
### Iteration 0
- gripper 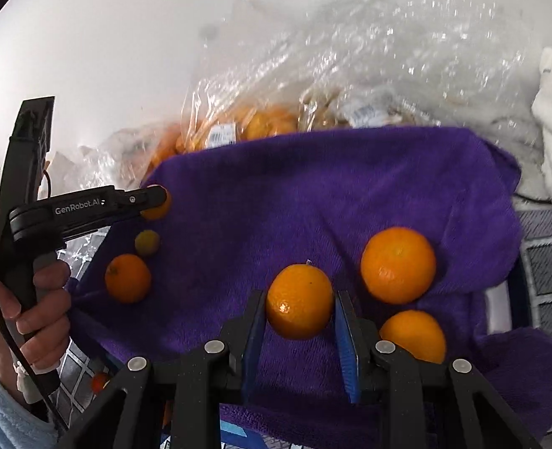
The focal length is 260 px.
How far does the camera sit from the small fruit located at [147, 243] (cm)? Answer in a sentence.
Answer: From the lens, the small fruit located at [147, 243] is about 21.9cm away.
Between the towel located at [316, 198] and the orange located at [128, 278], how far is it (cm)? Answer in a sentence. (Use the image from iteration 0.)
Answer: The distance from the orange located at [128, 278] to the towel located at [316, 198] is 16.2cm.
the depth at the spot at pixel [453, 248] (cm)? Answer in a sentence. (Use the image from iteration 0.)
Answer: The estimated depth of the spot at pixel [453, 248] from the camera is 12.2cm.

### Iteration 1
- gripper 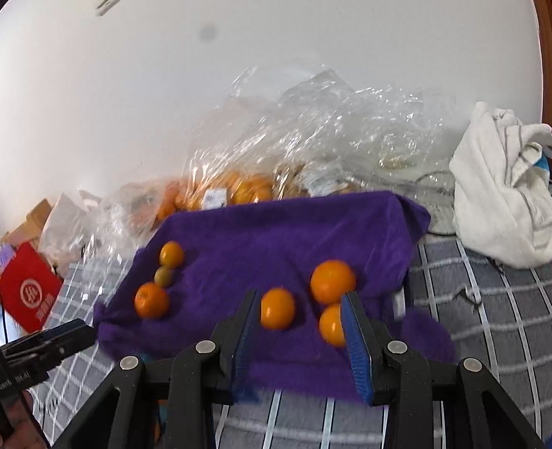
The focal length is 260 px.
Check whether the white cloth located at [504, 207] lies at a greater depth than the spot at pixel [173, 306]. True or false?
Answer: false
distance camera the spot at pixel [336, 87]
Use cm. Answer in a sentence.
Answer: The distance from the camera to the spot at pixel [336, 87] is 34.8cm.

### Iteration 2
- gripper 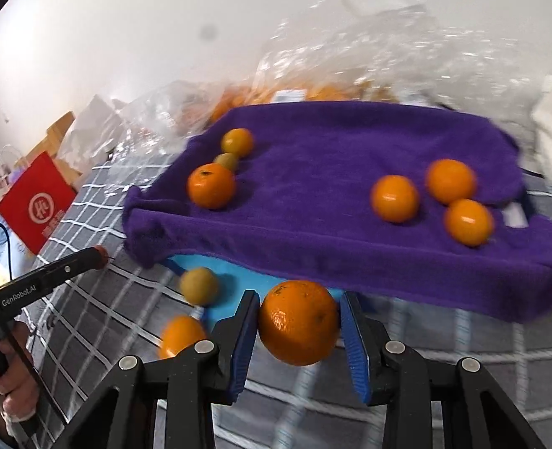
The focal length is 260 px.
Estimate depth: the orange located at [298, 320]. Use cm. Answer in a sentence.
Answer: The distance from the camera to the orange located at [298, 320] is 10.0cm.
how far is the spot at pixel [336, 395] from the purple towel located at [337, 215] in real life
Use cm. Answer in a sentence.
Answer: The segment joining the purple towel located at [337, 215] and the spot at pixel [336, 395] has a length of 12.7cm.
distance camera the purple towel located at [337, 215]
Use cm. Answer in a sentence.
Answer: From the viewpoint of this photo, the purple towel located at [337, 215] is 19.2cm away.
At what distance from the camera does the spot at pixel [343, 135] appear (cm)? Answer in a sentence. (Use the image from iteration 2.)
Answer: The camera sees the spot at pixel [343, 135] at a depth of 27.3cm.

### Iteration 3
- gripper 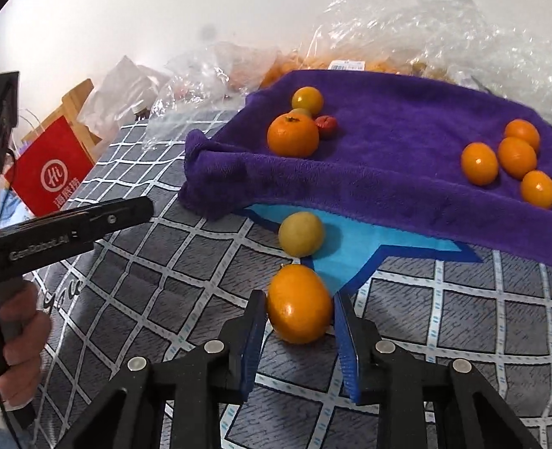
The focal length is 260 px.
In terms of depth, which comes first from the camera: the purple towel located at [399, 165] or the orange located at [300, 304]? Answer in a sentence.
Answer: Depth-wise, of the purple towel located at [399, 165] and the orange located at [300, 304], the nearer is the orange.
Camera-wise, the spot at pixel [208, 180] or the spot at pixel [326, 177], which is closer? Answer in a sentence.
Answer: Checking the spot at pixel [208, 180] against the spot at pixel [326, 177], the one with less depth is the spot at pixel [326, 177].
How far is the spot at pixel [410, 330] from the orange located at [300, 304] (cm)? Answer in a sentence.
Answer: The segment joining the spot at pixel [410, 330] and the orange located at [300, 304] has a length of 6.1cm.
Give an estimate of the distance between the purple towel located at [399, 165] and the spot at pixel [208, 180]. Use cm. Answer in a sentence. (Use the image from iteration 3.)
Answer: Between the purple towel located at [399, 165] and the spot at pixel [208, 180], the distance is 14.6cm.
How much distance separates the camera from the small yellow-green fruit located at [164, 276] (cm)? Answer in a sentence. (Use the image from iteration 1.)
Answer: The z-distance from the camera to the small yellow-green fruit located at [164, 276] is 30.0cm.
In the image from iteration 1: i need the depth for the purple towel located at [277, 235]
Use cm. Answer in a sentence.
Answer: The camera sees the purple towel located at [277, 235] at a depth of 32.0cm.
